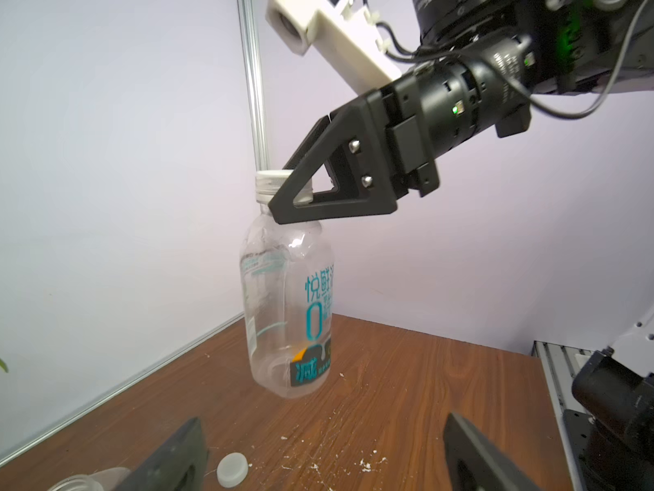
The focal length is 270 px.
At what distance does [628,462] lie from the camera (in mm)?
295

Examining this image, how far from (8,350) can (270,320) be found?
0.499m

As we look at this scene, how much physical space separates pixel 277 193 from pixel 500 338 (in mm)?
637

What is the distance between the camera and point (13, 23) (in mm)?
389

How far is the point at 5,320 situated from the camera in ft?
1.288

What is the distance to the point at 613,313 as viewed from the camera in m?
0.513

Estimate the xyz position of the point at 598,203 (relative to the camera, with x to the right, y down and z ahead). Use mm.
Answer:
(463, -65, 489)

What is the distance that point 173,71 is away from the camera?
0.566m

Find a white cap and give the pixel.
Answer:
(267, 181)

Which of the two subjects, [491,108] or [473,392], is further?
[473,392]

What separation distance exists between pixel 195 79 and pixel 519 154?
2.168ft

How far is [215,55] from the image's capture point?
63.8cm

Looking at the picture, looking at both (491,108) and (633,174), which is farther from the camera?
(633,174)

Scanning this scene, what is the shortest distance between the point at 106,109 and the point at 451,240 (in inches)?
27.37

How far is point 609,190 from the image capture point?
1.573ft

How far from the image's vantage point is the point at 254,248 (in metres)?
0.204

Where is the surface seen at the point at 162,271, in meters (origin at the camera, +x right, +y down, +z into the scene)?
(-0.358, 0.056, 0.582)

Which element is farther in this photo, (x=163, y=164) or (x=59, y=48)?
(x=163, y=164)
